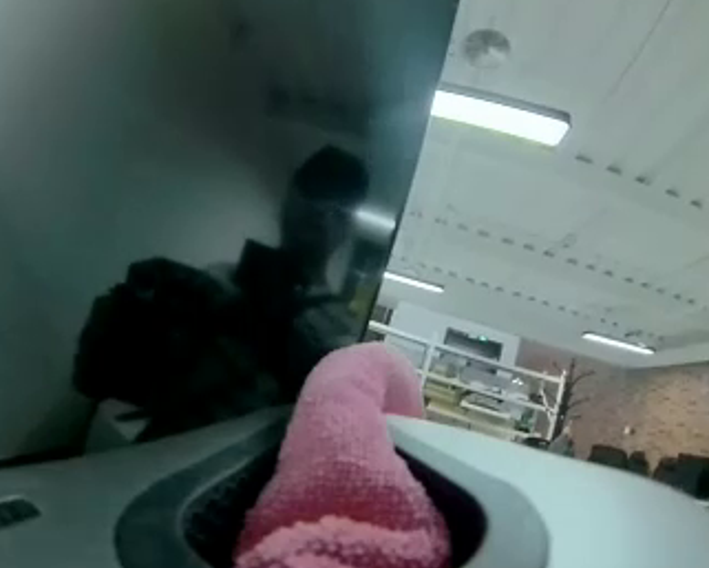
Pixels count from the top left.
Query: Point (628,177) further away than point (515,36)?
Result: yes
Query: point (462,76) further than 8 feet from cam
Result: no
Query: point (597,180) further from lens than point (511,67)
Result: yes
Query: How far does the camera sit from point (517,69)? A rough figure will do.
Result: 5 feet
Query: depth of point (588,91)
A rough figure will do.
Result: 5 feet
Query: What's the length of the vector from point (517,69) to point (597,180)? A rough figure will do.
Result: 3 feet
